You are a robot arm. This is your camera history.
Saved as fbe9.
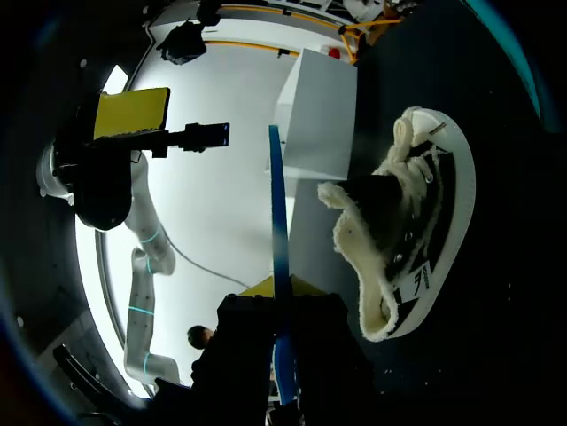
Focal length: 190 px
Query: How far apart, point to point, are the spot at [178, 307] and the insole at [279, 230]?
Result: ~2.00 m.
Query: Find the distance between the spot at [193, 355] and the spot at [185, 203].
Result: ~1.83 m.
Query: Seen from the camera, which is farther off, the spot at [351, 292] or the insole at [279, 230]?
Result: The spot at [351, 292].
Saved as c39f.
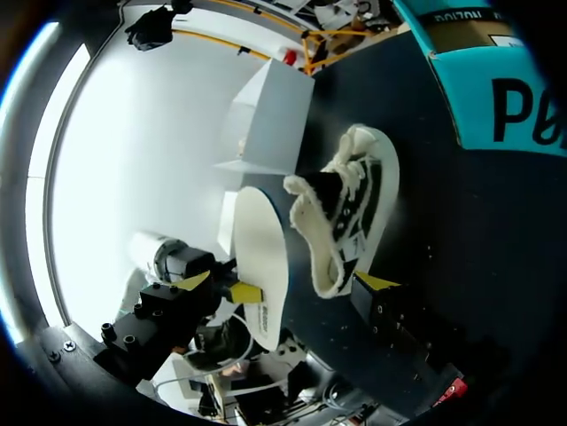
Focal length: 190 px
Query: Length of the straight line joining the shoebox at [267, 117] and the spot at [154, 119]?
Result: ~1.42 m.
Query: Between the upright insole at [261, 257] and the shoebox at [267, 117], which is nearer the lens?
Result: The upright insole.
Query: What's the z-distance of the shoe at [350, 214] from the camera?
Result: ~0.21 m.
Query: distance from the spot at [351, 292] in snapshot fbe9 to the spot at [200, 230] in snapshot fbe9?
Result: ~1.49 m.
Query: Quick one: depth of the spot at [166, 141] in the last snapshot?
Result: ~1.26 m.
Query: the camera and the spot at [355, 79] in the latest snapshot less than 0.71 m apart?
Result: Yes.
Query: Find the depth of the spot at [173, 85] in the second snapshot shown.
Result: ~1.16 m.
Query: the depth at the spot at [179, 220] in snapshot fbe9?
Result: ~1.47 m.
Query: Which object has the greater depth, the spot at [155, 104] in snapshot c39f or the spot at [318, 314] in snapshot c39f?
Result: The spot at [155, 104] in snapshot c39f.
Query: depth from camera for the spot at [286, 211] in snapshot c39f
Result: ~0.46 m.
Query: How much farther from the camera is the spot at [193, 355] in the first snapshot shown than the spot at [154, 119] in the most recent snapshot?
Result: 0.40 m.
